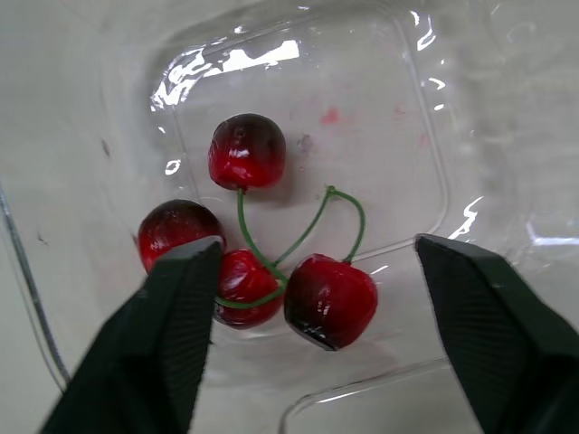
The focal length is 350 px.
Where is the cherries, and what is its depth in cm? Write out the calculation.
Position in the image: (331, 298)
Opposite edges: (289, 278), (367, 324)
Size in pixels = √((367 - 289)² + (324 - 278)²) = 91 px
Physical size ≈ 3.1 cm
Distance from the camera = focal length × physical size / size in pixels = 350 × 3.1 / 91 = 11.9 cm
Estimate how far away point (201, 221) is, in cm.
13.0
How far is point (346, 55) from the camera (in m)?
0.148
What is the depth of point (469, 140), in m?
0.146
